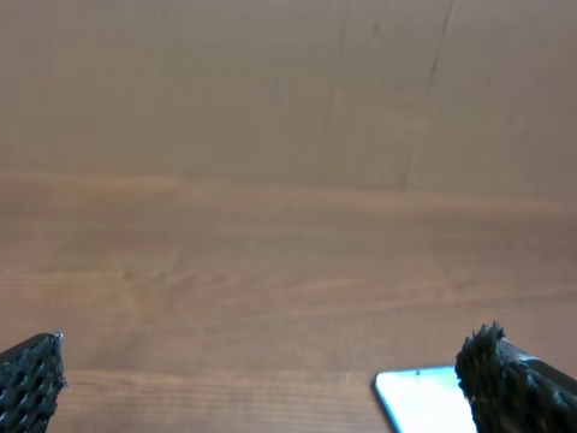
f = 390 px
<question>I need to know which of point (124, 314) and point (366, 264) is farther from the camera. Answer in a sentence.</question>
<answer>My answer is point (366, 264).</answer>
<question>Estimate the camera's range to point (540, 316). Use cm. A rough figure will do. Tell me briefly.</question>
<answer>Looks like 41 cm.</answer>
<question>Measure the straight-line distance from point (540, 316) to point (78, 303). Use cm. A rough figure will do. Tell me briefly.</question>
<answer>Roughly 45 cm in a straight line.</answer>
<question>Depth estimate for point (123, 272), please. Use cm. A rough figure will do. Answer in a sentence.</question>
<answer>The depth is 39 cm.</answer>
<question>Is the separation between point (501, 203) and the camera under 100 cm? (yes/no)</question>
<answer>Yes.</answer>
